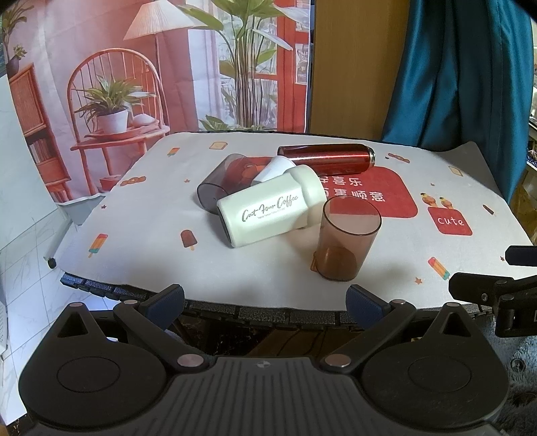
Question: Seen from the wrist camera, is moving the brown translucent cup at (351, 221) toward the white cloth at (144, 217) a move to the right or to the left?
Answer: left

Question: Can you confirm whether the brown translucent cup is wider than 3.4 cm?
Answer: yes

